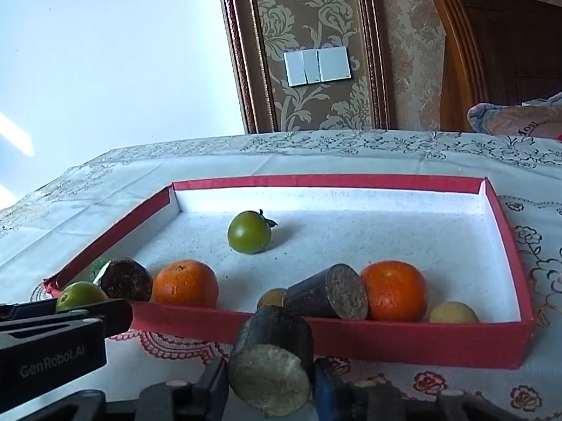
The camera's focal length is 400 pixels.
**Question:** With y pointing up, when moving the mouse from the dark sugarcane chunk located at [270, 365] to the green tomato located at [249, 232], is the vertical offset positive or negative?
**Answer:** Positive

**Question:** If the camera's view of one object were obstructed by the other after lining them up, which would be getting obstructed, the green tomato located at [249, 232] or the dark sugarcane chunk?
**Answer:** The green tomato

**Question:** Using a depth slice that isolates whichever of the dark sugarcane chunk and the green tomato located at [249, 232] is nearer, would the slice exclude the green tomato located at [249, 232]?
**Answer:** Yes

**Question:** Would tapping the tray located at [444, 224] from the right move it closer to the middle of the image?
**Answer:** Yes

